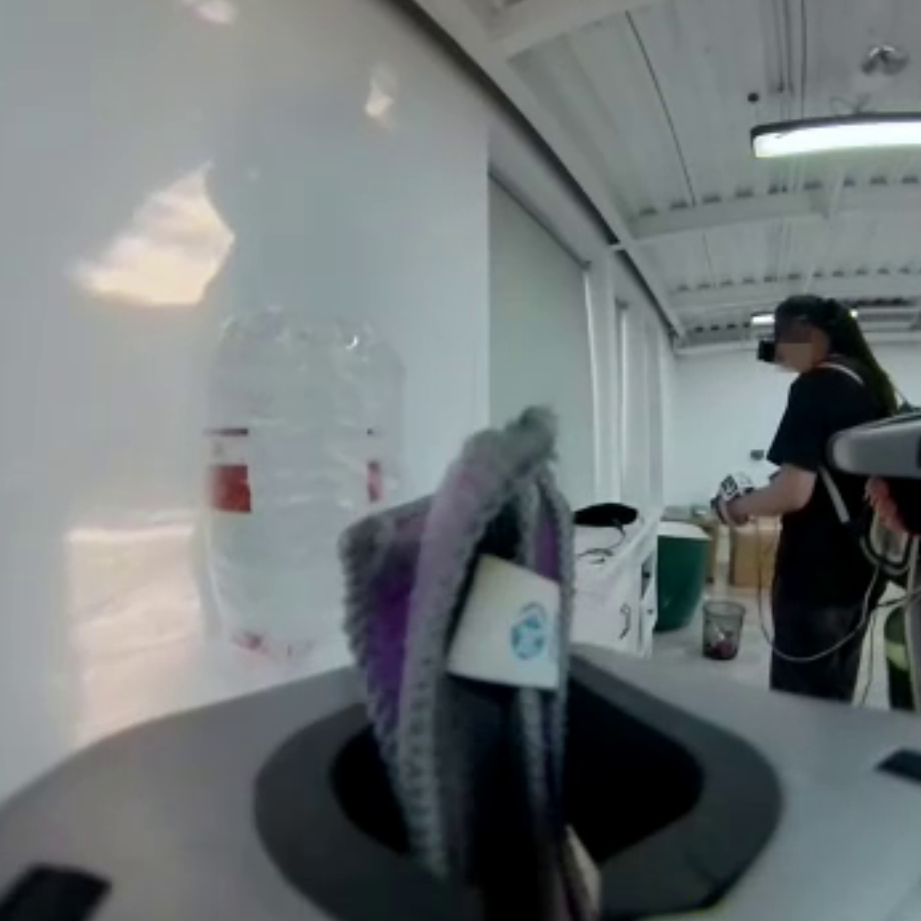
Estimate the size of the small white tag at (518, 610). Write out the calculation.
Actual span ≈ 2.2 cm
Edge pixels: (500, 684), (529, 570)
Apparent span = √((529 - 500)² + (684 - 570)²) = 118 px
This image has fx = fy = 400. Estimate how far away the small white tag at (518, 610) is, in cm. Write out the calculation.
Depth = focal length × actual span / apparent span = 400 × 2.2 / 118 = 7.5 cm
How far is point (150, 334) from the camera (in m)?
0.532
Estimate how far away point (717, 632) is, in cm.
177.8
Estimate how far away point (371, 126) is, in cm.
92.0
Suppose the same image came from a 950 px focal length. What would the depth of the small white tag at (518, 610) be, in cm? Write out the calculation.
Depth = focal length × actual span / apparent span = 950 × 2.2 / 118 = 17.7 cm
